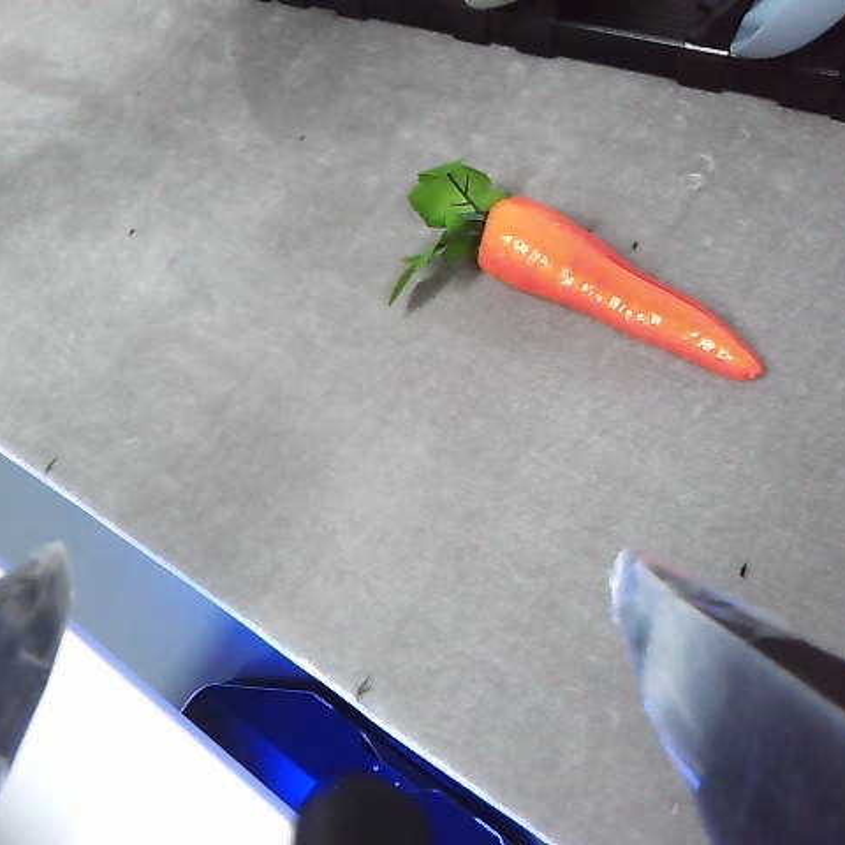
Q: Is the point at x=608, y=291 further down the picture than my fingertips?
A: No.
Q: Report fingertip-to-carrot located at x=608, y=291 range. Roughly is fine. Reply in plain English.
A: Straight-line range from the fingertips to the carrot located at x=608, y=291: 271mm.
